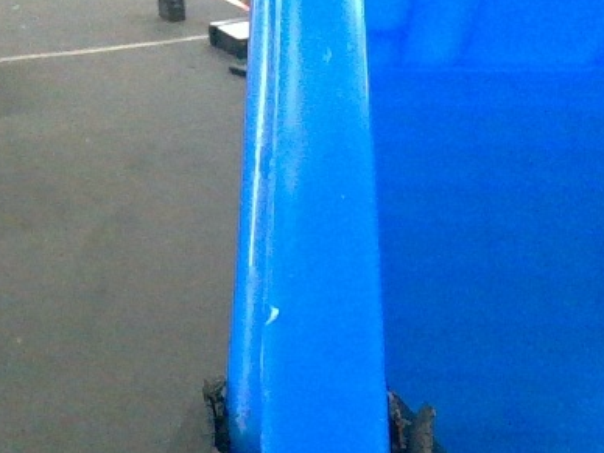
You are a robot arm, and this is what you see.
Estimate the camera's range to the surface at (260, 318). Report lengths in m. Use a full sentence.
The camera sees the surface at (260, 318) at a depth of 0.085 metres.
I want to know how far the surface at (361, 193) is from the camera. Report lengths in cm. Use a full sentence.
The surface at (361, 193) lies at roughly 9.2 centimetres from the camera.
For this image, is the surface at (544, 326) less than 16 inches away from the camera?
Yep
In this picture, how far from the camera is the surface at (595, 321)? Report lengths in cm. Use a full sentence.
The estimated depth of the surface at (595, 321) from the camera is 25.5 centimetres.
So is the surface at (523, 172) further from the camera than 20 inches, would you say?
Nope
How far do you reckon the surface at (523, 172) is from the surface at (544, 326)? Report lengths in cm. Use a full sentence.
The vector from the surface at (523, 172) to the surface at (544, 326) has a length of 7.1 centimetres.
